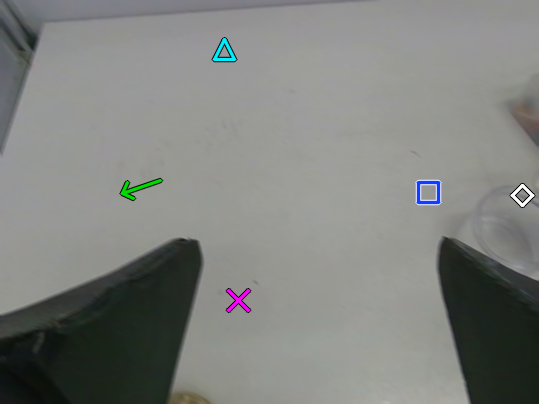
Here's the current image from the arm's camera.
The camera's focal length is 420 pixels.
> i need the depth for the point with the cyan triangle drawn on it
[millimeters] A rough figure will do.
599 mm
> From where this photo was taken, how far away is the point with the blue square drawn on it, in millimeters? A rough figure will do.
450 mm
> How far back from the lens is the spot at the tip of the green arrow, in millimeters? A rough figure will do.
492 mm
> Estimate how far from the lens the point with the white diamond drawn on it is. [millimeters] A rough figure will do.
433 mm
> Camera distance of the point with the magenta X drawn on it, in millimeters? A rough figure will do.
414 mm
